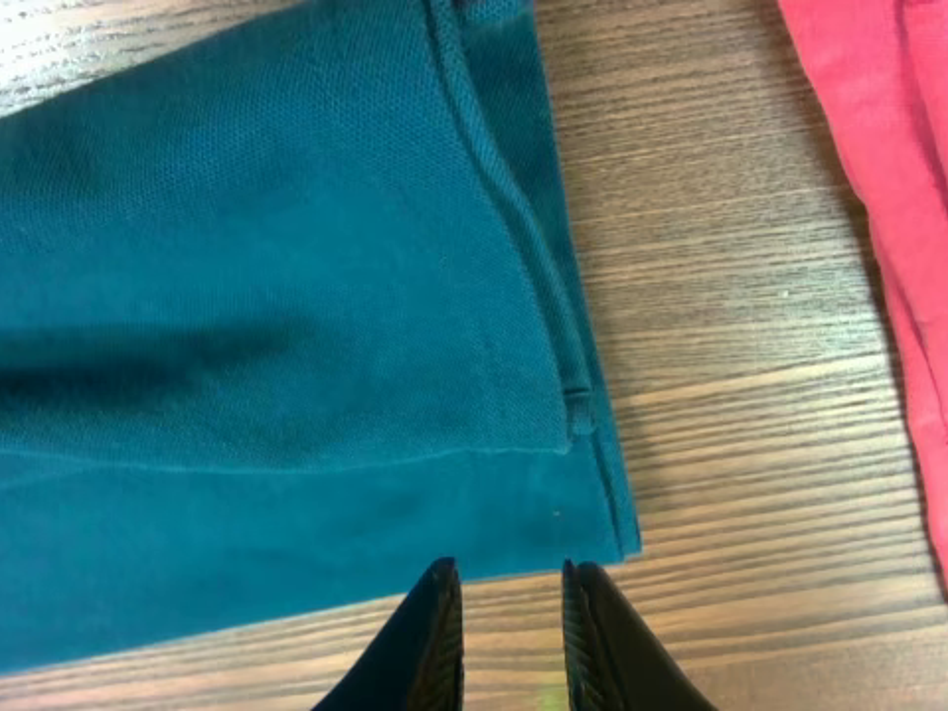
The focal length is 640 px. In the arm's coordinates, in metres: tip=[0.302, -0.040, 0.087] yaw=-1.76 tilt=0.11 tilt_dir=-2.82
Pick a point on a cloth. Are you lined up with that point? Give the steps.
Cloth: pixel (253, 397)
Going straight down, the gripper lands at: (510, 322)
Offset right in the picture ≈ -0.072 m
Offset up in the picture ≈ -0.022 m
Picture right, in the arm's axes = (cos(yaw), sin(yaw)) = (cos(-1.76), sin(-1.76)) = (-0.188, -0.982)
Picture up, in the arm's axes = (-sin(yaw), cos(yaw)) = (0.982, -0.188)
Move = offset right × picture right + offset up × picture up = -0.072 × (-0.188, -0.982) + (-0.022) × (0.982, -0.188) = (-0.008, 0.075) m
New position = tip + move = (0.302, -0.040) + (-0.008, 0.075) = (0.294, 0.035) m
Length of the move = √((-0.008)² + 0.075²) = 0.075 m
Lined up (within 0.02 m)? 0.075 ≥ 0.02, so no
